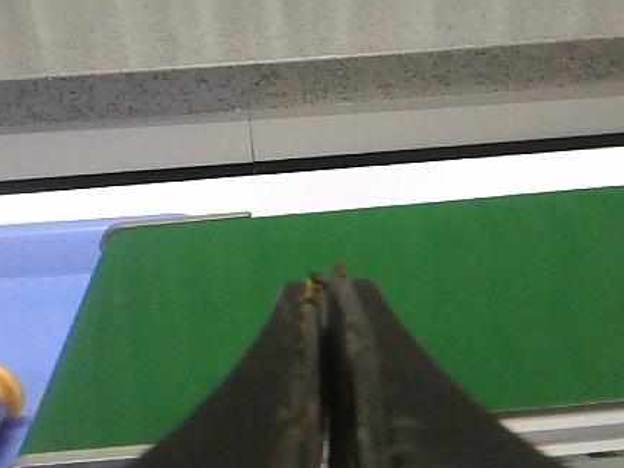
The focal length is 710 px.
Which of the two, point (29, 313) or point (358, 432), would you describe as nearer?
point (358, 432)

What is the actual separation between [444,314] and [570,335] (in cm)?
5.0

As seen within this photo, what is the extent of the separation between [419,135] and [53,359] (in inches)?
12.66

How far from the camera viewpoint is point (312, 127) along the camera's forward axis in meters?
0.564

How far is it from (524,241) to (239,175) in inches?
11.69

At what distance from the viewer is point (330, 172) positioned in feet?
1.850

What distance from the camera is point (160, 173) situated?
0.581 m

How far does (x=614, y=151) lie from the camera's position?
54.5 cm

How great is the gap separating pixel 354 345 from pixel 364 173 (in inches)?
18.36

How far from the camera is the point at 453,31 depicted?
0.561 meters

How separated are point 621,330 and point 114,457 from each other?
0.195 m

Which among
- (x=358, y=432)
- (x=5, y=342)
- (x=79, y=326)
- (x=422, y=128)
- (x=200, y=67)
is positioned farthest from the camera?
(x=422, y=128)

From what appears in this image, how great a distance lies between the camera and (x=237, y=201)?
536 millimetres

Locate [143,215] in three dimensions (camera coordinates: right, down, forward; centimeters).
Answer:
(-12.1, -1.3, 51.7)

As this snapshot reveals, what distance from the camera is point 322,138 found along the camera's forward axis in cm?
57.0

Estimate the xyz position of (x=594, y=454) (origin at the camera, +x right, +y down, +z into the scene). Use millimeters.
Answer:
(101, 78, 265)

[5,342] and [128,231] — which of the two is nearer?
[128,231]

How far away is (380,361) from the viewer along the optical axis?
0.295ft

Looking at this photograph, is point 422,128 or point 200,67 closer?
point 200,67

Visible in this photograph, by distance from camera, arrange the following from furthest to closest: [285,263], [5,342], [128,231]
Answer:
[5,342] → [128,231] → [285,263]

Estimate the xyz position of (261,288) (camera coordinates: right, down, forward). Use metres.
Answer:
(-0.023, 0.024, 0.327)

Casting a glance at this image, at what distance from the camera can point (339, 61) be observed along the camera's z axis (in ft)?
1.725

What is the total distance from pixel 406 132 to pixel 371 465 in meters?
0.513
